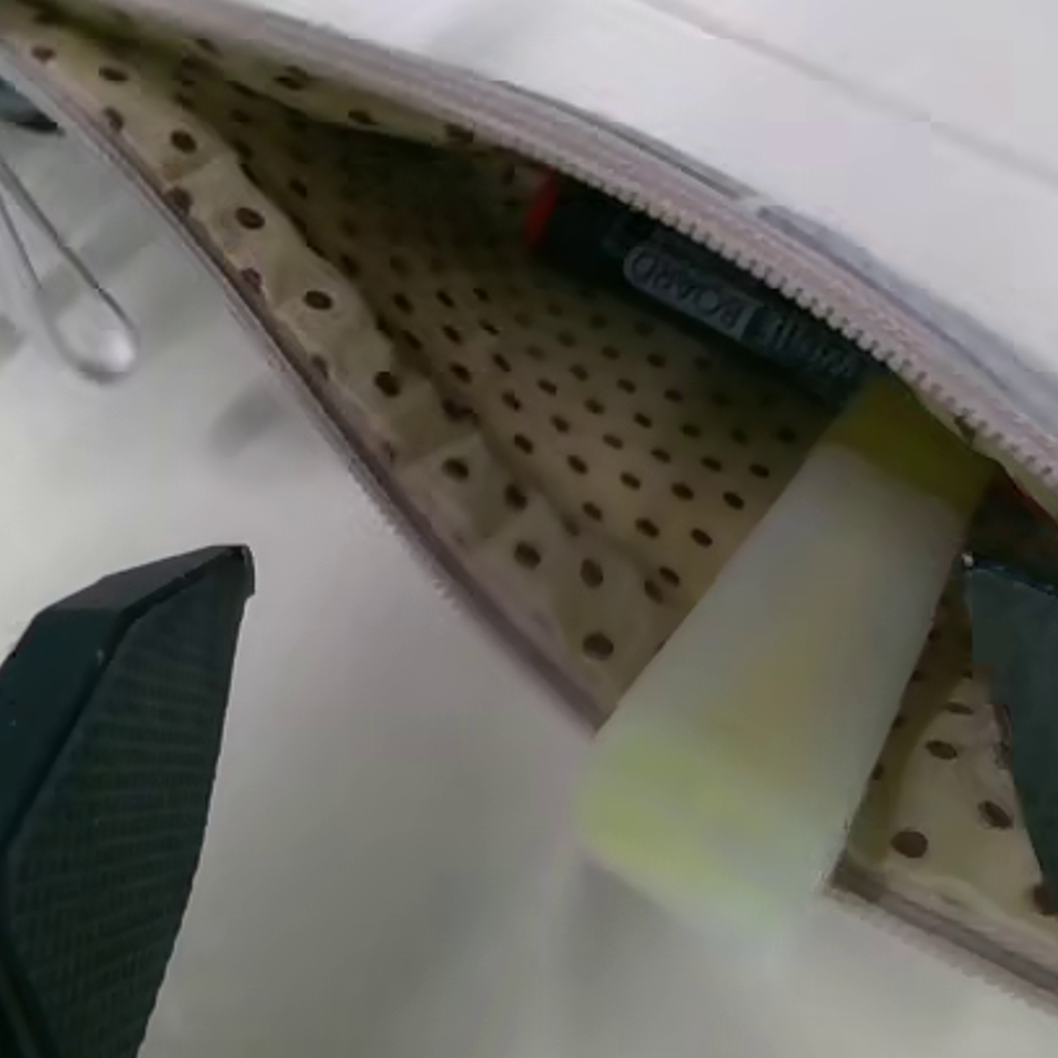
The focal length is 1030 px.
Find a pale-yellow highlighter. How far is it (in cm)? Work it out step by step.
Location: (775, 651)
Edges: (703, 596), (889, 720)
Size in the image = sqrt((889 - 703)^2 + (720 - 596)^2) = 224 px
True size ≈ 2.3 cm
Distance from the camera = focal length * true size / size in the image = 1030 * 2.3 / 224 = 10.6 cm
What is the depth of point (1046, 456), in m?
0.09
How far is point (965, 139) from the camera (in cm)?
24.8
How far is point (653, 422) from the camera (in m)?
0.15
